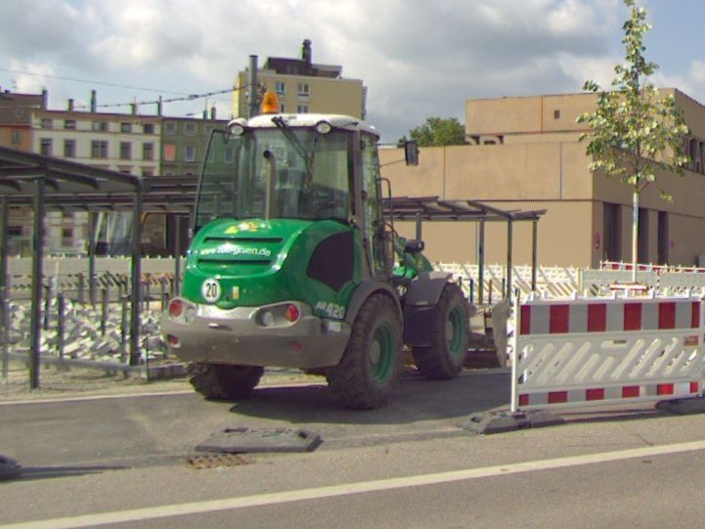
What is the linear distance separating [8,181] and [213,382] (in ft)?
20.5

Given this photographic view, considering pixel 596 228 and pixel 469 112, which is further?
pixel 469 112

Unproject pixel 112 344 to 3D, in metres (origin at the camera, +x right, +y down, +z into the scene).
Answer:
(-3.34, 1.08, 14.50)

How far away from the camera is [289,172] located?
9407mm

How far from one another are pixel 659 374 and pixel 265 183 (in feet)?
13.6

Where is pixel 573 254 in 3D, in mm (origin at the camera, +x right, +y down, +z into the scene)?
(6646, -277, 28362)

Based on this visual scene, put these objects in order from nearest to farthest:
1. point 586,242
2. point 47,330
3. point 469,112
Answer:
point 47,330 → point 586,242 → point 469,112

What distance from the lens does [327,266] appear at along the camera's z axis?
29.5ft

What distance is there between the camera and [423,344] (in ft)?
35.0

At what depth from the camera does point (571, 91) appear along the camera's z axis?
124ft

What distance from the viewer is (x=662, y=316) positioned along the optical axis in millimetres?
8910

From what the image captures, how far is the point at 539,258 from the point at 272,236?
17.7 metres

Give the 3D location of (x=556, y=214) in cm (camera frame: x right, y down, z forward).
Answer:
(618, -145, 2858)

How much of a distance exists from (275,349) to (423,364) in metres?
2.81

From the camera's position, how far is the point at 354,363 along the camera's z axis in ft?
29.0

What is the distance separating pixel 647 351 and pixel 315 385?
5.06 m

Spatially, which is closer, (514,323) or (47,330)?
(514,323)

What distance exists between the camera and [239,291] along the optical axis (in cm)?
850

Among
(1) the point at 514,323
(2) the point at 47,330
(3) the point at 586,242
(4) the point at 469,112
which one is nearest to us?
(1) the point at 514,323

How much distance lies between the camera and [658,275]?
2493 cm

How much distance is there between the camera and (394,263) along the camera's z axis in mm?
11847

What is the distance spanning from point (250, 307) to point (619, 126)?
32.7ft

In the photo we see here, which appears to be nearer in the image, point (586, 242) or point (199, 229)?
point (199, 229)
